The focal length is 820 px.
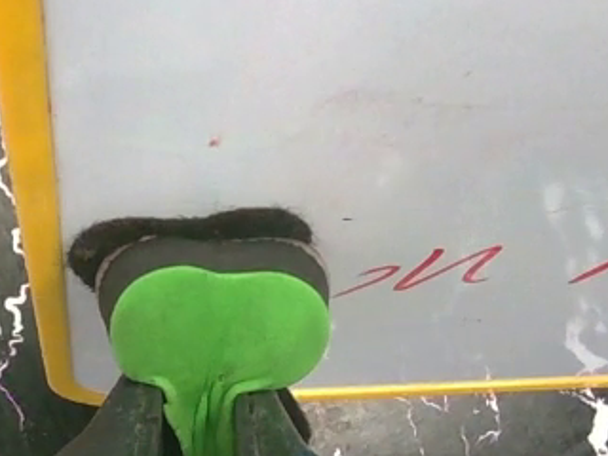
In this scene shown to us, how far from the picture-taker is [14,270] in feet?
0.690

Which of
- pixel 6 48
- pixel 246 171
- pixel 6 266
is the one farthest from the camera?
pixel 6 266

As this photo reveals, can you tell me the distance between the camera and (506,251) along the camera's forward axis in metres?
0.150

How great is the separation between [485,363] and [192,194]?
107 mm

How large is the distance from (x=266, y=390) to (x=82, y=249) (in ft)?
0.118

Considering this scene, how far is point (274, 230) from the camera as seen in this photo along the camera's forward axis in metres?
0.130

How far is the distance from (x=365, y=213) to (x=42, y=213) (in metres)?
0.049

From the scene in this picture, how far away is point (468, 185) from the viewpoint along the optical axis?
0.128m

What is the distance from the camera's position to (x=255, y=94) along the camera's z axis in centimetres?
10.1

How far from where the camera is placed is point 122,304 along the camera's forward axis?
4.63 inches

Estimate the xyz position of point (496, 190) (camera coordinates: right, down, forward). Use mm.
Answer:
(29, -5, 131)

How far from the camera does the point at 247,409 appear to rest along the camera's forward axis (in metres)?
0.118

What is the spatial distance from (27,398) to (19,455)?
0.015 meters

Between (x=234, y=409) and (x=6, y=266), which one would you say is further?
(x=6, y=266)

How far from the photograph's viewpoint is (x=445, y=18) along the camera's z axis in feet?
0.318

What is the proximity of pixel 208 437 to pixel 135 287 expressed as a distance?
27 mm

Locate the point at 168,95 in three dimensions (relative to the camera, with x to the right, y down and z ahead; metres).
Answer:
(-0.016, -0.016, 0.098)

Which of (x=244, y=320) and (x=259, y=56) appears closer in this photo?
(x=259, y=56)

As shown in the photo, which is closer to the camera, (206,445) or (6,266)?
(206,445)

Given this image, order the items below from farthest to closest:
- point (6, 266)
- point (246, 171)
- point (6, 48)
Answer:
point (6, 266), point (246, 171), point (6, 48)

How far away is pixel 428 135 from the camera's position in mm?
116

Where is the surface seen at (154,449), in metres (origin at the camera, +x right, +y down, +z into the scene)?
(-0.020, 0.029, 0.104)

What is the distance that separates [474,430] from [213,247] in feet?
0.478
